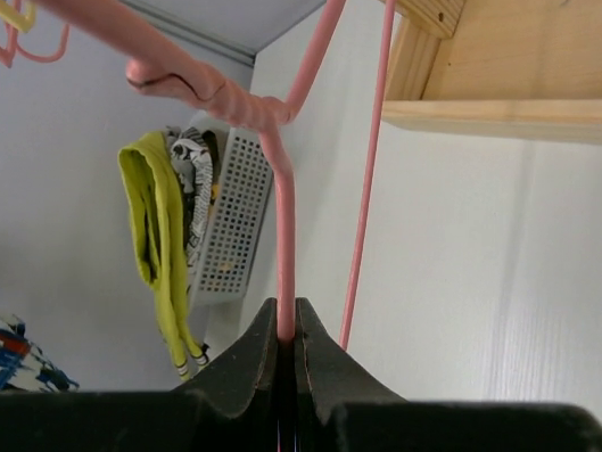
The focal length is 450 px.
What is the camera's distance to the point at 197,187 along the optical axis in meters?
0.64

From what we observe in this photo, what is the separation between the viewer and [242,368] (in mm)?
87

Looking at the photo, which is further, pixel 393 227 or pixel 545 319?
pixel 393 227

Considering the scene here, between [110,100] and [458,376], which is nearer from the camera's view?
[458,376]

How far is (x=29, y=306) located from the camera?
0.81 metres

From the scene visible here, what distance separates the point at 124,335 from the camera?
892 mm

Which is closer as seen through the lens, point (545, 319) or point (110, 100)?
point (545, 319)

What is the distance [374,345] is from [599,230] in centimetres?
24.1

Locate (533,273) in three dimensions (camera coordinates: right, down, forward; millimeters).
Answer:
(178, 37, 339)

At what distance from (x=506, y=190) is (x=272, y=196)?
17.02 inches

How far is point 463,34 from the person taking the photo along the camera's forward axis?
448 millimetres

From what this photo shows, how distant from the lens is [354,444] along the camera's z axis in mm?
31

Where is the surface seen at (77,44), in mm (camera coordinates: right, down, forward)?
(-416, -337, 838)

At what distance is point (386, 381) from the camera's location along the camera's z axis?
0.44 metres

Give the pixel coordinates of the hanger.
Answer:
(282,208)

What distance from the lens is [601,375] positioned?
0.935 ft

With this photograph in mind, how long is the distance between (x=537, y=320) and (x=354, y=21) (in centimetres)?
48.6

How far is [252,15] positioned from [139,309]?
0.61 meters
